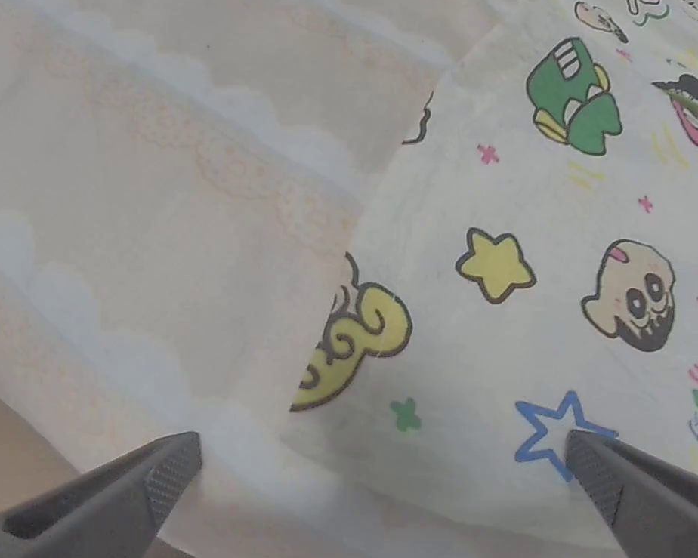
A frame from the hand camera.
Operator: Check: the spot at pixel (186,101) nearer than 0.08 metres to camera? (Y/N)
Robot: N
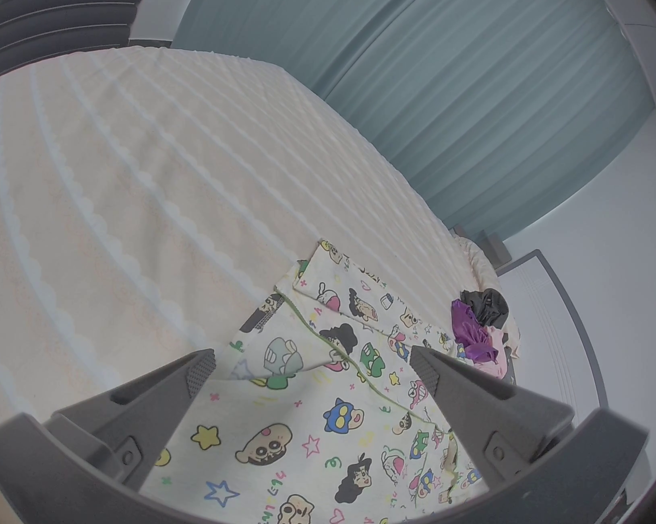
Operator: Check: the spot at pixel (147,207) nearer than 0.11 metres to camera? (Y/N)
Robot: N
